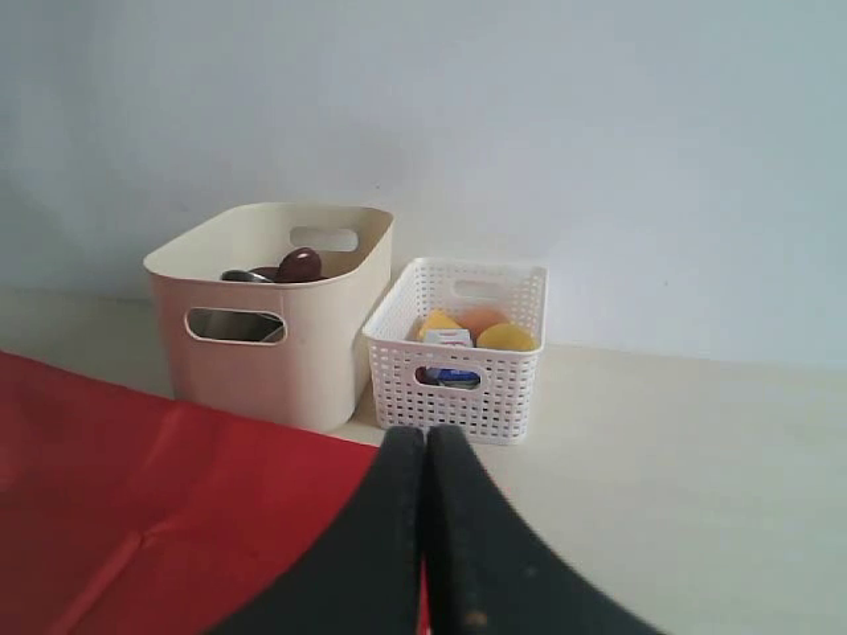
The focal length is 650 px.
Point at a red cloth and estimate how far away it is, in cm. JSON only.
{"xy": [151, 509], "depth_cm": 44.7}
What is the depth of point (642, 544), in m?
0.434
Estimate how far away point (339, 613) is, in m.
0.063
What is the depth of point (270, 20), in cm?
63.8
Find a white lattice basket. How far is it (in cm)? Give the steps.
Pixel: (492, 410)
Opposite edges: (368, 342), (537, 357)
Apparent size = sqrt((537 - 368)**2 + (357 - 342)**2) = 170 px
Real size ~ 13.3 cm
Distance from the camera = focal length * real size / apparent size = 650 * 13.3 / 170 = 50.9 cm
